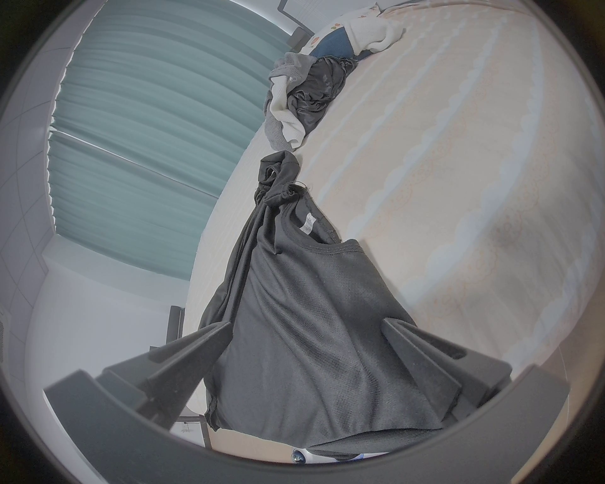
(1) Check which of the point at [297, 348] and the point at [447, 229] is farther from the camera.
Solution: The point at [297, 348]
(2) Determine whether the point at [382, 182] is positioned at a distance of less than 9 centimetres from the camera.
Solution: No
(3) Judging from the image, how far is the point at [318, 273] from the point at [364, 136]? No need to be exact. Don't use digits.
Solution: Seventeen centimetres
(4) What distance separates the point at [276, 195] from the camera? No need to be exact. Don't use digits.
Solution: Twenty-four centimetres
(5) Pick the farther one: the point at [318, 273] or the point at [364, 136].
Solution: The point at [364, 136]
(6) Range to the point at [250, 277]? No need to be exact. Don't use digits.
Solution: Twenty-eight centimetres
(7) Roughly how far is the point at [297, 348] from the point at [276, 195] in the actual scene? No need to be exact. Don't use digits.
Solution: Twenty centimetres
